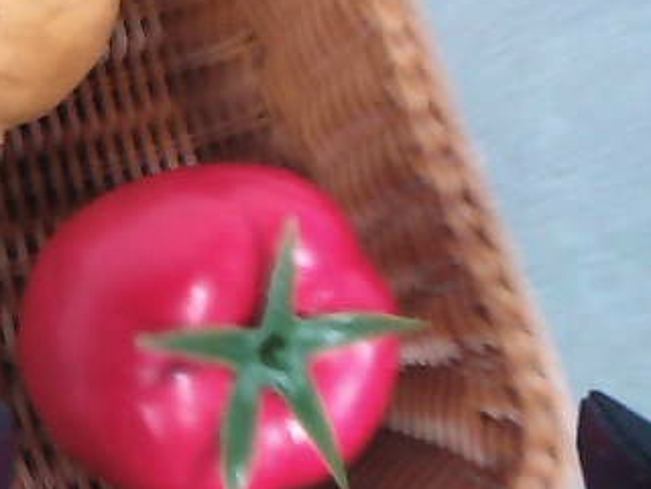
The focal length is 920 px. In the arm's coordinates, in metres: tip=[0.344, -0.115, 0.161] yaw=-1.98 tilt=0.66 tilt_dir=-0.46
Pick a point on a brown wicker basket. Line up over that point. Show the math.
Brown wicker basket: at (436, 139)
Going straight down, the gripper lands at: (291, 446)
Error right in the image ≈ 0.035 m
Error up in the image ≈ 0.070 m
Image right, in the arm's axes = (cos(yaw), sin(yaw)) = (cos(-1.98), sin(-1.98)) = (-0.398, -0.917)
Image up, in the arm's axes = (-sin(yaw), cos(yaw)) = (0.917, -0.398)
Move = error right × image right + error up × image up = 0.035 × (-0.398, -0.917) + 0.070 × (0.917, -0.398) = (0.050, -0.060) m
Target = tip + move = (0.344, -0.115) + (0.050, -0.060) = (0.394, -0.175) m
Length of the move = √(0.050² + (-0.060)²) = 0.078 m
Already lined up (within 0.02 m)? 0.078 ≥ 0.02, so no
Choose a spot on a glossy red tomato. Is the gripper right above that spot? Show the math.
Glossy red tomato: at (212, 335)
Going straight down, the gripper lands at: (291, 446)
Error right in the image ≈ -0.015 m
Error up in the image ≈ 0.021 m
Image right, in the arm's axes = (cos(yaw), sin(yaw)) = (cos(-1.98), sin(-1.98)) = (-0.398, -0.917)
Image up, in the arm's axes = (-sin(yaw), cos(yaw)) = (0.917, -0.398)
Move = error right × image right + error up × image up = -0.015 × (-0.398, -0.917) + 0.021 × (0.917, -0.398) = (0.025, 0.005) m
Target = tip + move = (0.344, -0.115) + (0.025, 0.005) = (0.369, -0.110) m
Length of the move = √(0.025² + 0.005²) = 0.025 m
Lined up (within 0.02 m)? 0.025 ≥ 0.02, so no
